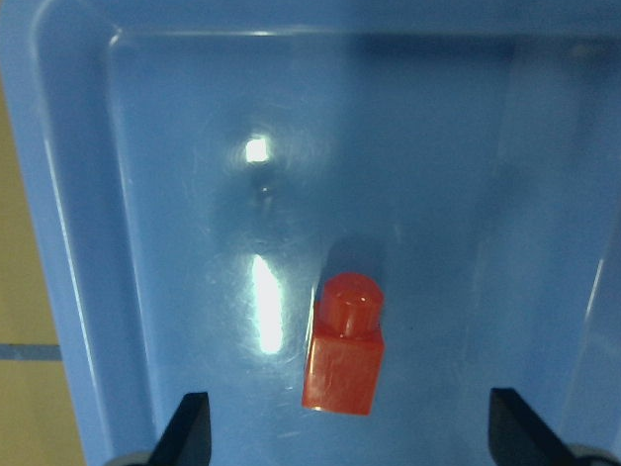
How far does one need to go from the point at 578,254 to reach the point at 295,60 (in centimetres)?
15.0

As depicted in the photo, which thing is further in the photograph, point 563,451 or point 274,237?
point 274,237

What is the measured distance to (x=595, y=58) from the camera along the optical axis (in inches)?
6.93

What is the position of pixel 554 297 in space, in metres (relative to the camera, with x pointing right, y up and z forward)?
(0.113, -0.030, 0.212)

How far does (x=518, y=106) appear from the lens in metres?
0.183

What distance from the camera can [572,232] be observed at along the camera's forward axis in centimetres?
20.1

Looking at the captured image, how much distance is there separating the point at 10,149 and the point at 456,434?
0.253 metres

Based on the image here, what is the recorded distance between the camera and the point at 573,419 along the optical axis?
23.1 cm

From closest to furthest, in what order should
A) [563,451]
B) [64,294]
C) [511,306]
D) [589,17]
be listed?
[563,451]
[589,17]
[64,294]
[511,306]

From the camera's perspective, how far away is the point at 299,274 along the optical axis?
8.36 inches

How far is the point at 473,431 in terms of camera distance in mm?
240

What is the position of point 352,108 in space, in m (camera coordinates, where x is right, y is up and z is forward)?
(0.017, 0.050, 0.185)

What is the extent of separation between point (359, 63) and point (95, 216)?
0.401 feet

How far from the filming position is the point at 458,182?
19.5cm

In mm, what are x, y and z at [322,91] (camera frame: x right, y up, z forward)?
(5, 56, 183)

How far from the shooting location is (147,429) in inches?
9.35

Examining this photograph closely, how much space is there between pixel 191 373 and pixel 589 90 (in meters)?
0.219

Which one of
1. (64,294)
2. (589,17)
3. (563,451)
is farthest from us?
(64,294)

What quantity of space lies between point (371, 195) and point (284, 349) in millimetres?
88

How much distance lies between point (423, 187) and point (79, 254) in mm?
144

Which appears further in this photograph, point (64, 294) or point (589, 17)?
point (64, 294)

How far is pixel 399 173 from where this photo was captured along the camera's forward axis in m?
0.194

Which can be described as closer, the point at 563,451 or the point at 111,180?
the point at 563,451
